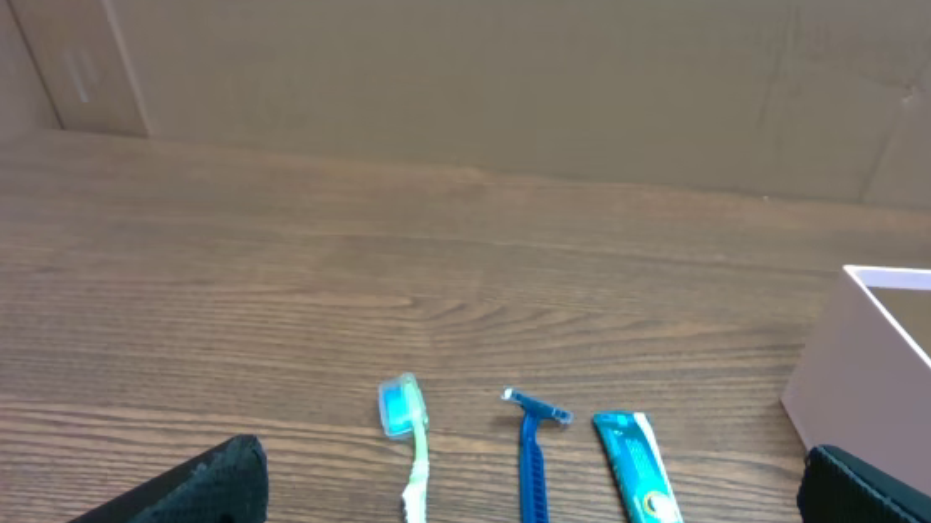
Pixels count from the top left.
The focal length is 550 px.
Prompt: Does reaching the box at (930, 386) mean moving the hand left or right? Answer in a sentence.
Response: Horizontally, the box is offset from the gripper to the right.

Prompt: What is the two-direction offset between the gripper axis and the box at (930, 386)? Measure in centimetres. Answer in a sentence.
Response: To line the gripper up with the box at (930, 386) in its own frame, it should move 17.1 cm to the right and 7.6 cm down.

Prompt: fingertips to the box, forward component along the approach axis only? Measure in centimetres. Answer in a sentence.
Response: Moving straight along its axis, the tool tip reaches the level of the box after 11.8 cm.

